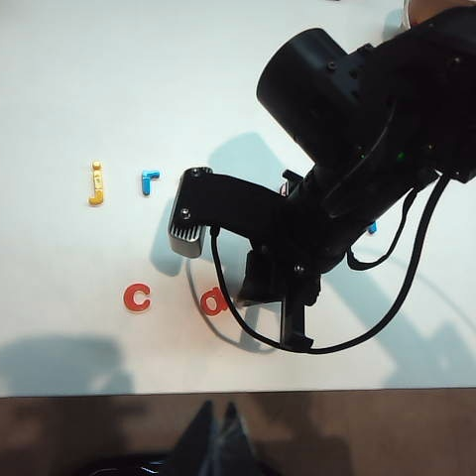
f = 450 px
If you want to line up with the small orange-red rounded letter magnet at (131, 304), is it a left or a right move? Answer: left
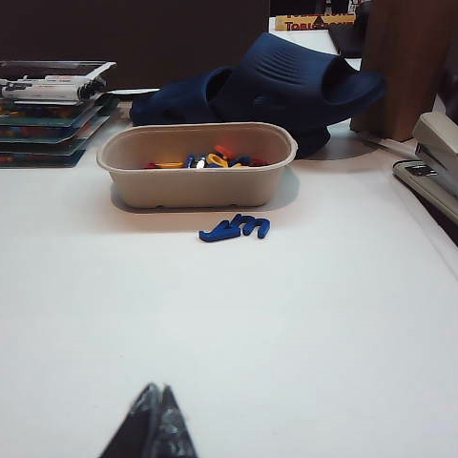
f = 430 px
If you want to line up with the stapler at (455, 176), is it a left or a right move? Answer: right
